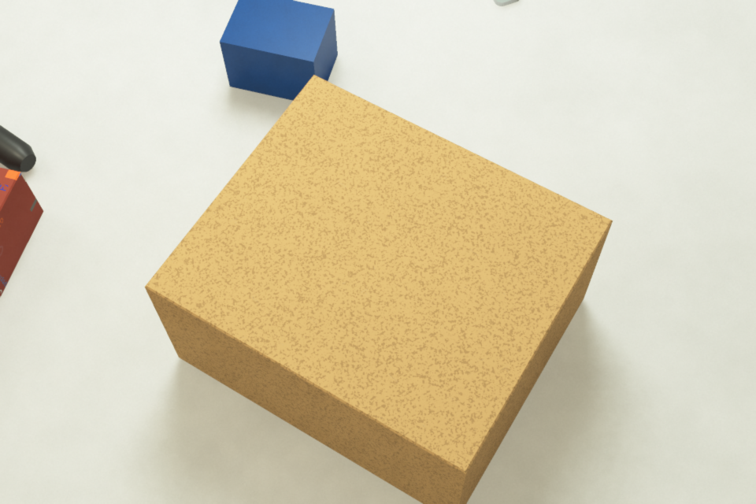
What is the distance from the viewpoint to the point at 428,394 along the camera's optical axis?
17.86 inches

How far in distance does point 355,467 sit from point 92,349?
161mm

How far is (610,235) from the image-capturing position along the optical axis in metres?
0.59

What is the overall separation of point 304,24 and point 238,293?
0.21 meters

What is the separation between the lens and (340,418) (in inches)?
18.75

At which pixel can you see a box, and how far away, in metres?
(379,290), 0.479 metres

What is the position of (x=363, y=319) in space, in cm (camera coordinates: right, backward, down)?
(-0.7, -47.2, 3.1)

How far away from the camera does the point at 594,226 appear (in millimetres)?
493

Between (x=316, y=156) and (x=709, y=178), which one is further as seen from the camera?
(x=709, y=178)

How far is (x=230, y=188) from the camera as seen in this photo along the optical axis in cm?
50.7

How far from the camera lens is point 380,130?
0.52m

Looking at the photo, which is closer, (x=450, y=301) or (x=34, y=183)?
(x=450, y=301)

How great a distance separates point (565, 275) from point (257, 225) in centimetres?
15.0

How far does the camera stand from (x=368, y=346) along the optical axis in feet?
1.53

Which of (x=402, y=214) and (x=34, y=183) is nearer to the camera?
(x=402, y=214)

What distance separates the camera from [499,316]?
1.546ft

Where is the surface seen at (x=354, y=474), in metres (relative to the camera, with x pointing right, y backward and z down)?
(-0.012, -0.527, 0.115)

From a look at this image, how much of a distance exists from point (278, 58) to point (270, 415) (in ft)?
0.70
